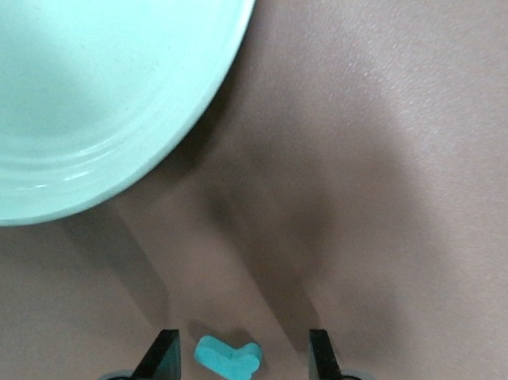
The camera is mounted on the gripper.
Prompt: To center the gripper on the pale mint-green plate seen at (85,61), go left or right? Reply in plain English.
Response: left

Prompt: how much up/down does the arm need to go, in the gripper frame, to face the pale mint-green plate seen at (85,61) straight on
Reply in plain English.
Response: Approximately 0.115 meters up.

